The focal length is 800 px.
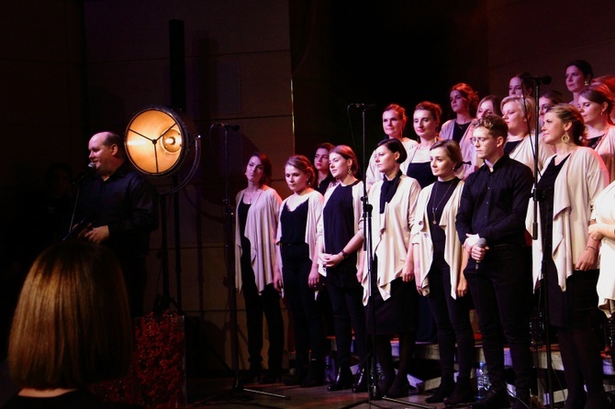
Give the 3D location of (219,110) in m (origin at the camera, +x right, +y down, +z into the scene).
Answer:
(-0.80, -0.86, 7.25)

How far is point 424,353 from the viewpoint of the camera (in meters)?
5.80

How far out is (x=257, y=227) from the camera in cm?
663

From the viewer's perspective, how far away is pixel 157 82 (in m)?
7.32

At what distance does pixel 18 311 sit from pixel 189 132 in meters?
4.89

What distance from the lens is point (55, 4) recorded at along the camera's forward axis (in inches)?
286

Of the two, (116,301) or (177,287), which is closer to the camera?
(116,301)

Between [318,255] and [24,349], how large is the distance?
15.7 ft

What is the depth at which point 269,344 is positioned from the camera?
679cm

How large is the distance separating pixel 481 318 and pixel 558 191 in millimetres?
919

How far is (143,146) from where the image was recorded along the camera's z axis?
20.3 ft

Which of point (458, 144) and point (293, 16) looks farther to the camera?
point (293, 16)

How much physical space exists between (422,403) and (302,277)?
1.54m

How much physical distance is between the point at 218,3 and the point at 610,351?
4591mm

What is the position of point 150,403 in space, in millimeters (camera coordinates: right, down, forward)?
(-949, 1204, 4809)

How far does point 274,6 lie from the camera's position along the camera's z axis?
7223 millimetres

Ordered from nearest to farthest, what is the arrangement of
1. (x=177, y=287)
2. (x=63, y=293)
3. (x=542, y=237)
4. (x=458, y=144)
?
1. (x=63, y=293)
2. (x=542, y=237)
3. (x=458, y=144)
4. (x=177, y=287)

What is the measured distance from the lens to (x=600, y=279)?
4.19m

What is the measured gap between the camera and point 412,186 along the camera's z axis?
5.60 metres

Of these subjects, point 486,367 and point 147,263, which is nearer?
point 486,367

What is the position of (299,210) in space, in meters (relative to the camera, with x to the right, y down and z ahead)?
(-0.06, 0.05, 6.36)

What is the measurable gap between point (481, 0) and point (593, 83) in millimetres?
3386

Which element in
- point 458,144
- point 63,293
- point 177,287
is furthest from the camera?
point 177,287
